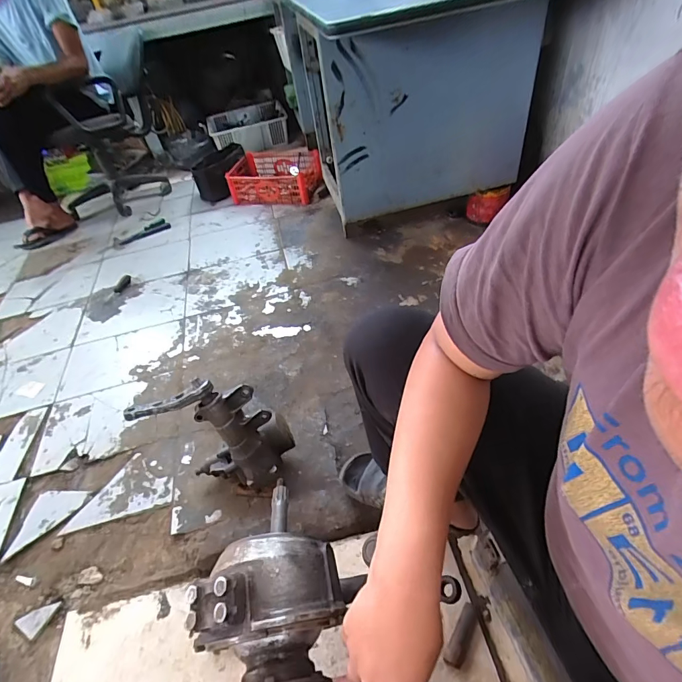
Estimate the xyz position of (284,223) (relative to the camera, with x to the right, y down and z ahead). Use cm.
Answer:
(-24.9, -51.4, 175.6)

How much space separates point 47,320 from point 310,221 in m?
1.09

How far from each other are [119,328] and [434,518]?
1350mm

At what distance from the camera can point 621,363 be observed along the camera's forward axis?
219 mm

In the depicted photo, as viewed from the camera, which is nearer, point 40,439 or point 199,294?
point 40,439

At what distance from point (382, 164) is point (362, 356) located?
87.4 cm

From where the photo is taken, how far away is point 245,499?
36.36 inches

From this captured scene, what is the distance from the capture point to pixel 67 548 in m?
0.90

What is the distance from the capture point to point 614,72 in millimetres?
904

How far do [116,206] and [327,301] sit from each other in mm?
1241

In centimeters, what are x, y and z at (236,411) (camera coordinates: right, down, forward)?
(-22.3, 15.1, 85.4)

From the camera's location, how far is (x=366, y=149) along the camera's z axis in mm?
1145

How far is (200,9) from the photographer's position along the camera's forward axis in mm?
1453

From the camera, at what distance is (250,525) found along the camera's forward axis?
87.6 cm

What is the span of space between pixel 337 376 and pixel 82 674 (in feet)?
2.62

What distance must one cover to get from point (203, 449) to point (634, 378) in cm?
100.3

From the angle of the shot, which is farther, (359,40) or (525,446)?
(359,40)

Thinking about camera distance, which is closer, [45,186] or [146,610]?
[146,610]

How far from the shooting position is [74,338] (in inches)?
54.02

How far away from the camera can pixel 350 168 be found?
1190 millimetres

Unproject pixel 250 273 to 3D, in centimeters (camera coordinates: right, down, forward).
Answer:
(-34.9, -26.1, 154.7)

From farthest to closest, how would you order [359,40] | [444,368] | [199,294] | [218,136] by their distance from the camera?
[218,136] → [199,294] → [359,40] → [444,368]

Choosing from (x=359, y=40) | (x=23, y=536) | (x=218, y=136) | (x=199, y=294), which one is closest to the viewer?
(x=359, y=40)
